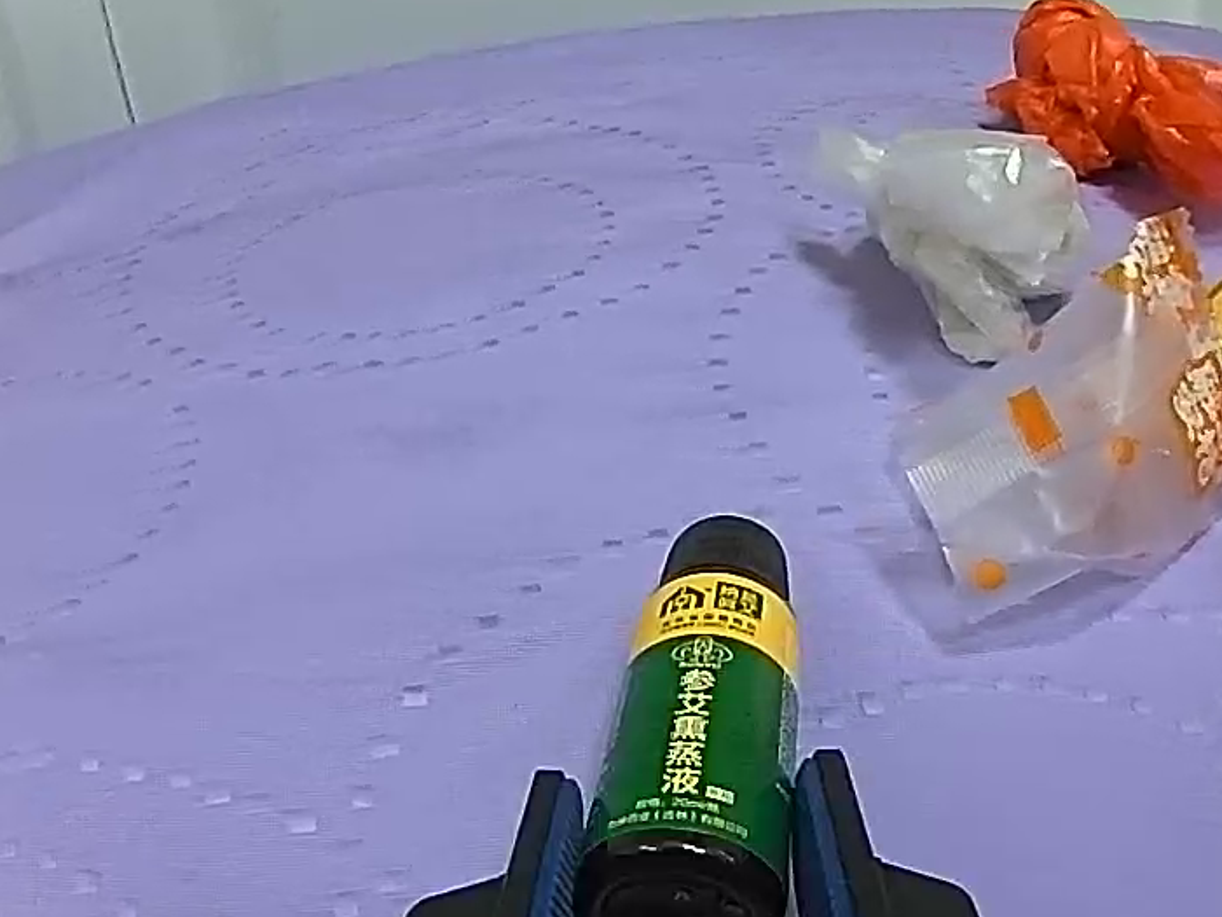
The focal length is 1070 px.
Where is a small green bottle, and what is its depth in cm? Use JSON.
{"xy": [685, 841], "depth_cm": 10.8}
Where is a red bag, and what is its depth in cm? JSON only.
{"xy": [1091, 91], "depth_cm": 26.0}
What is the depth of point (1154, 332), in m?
0.161
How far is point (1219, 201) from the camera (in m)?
0.252
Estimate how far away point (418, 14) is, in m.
0.560
